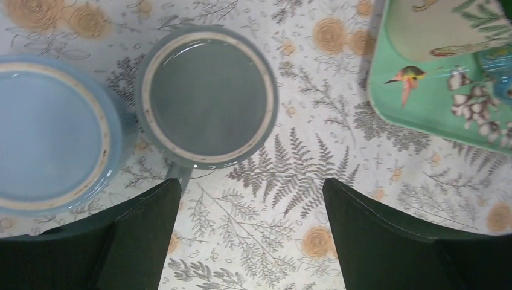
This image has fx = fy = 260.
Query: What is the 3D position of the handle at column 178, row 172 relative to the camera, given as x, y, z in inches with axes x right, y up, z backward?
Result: (-3.1, -1.0, -10.1)
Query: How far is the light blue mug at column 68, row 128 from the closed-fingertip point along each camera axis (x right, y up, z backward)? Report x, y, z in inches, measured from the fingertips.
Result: (-4.6, 1.2, -0.5)
